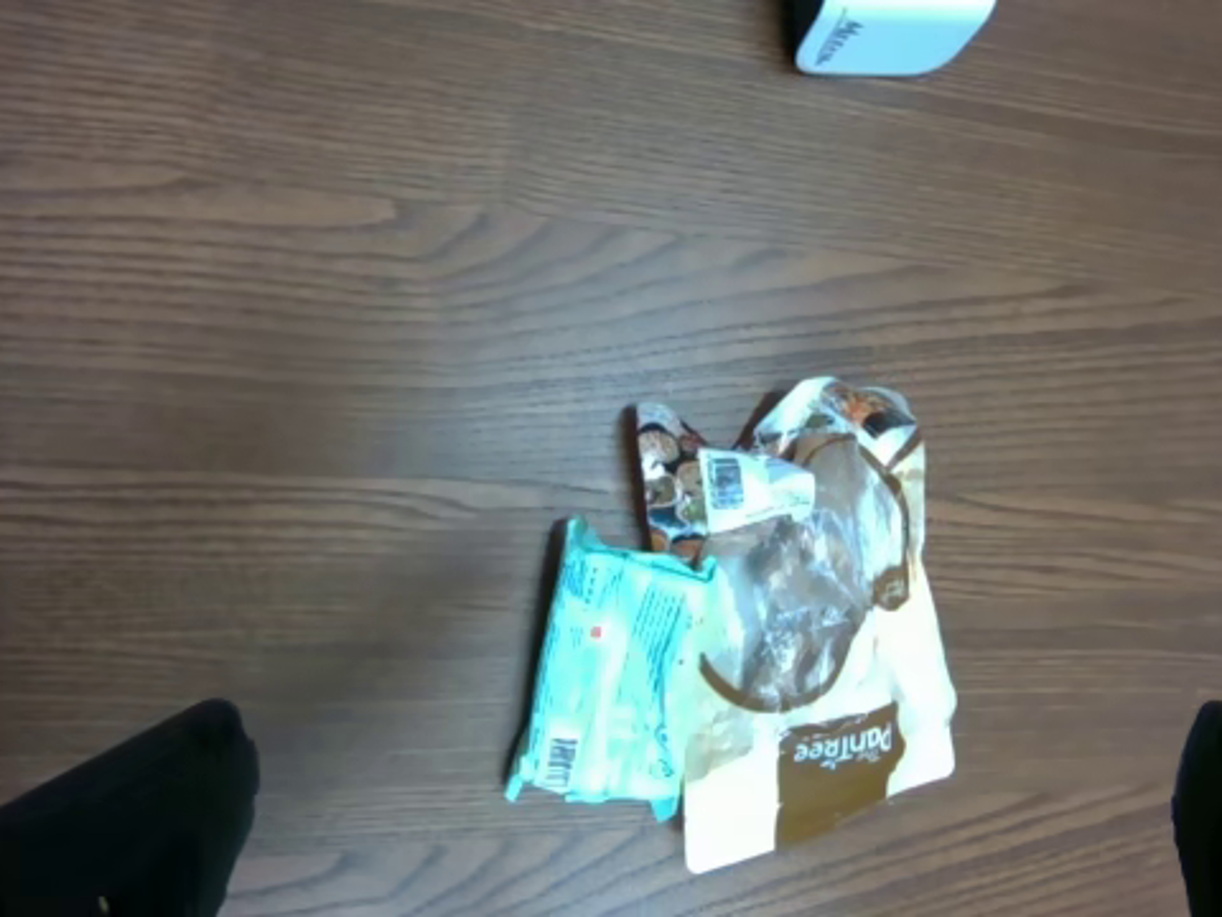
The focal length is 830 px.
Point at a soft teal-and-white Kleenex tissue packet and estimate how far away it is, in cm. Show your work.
Pixel: (607, 734)
Endpoints: (591, 801), (647, 552)
Apparent size = sqrt((647 - 591)^2 + (801 - 552)^2) = 255 px
Real size: about 11.3 cm
Distance = focal length * real size / apparent size = 830 * 11.3 / 255 = 36.8 cm
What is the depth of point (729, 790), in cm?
37.5
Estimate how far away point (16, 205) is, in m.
0.325
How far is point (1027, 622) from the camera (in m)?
0.449
